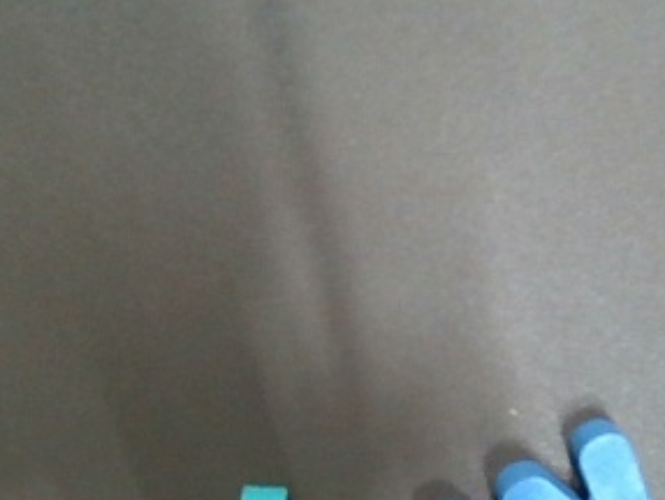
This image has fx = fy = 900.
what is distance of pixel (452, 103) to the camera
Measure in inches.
5.8
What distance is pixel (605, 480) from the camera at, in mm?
149
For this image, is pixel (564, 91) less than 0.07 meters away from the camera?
no
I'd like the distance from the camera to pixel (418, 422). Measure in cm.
15.5
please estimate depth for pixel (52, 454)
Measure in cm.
15.7
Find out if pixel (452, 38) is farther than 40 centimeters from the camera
no
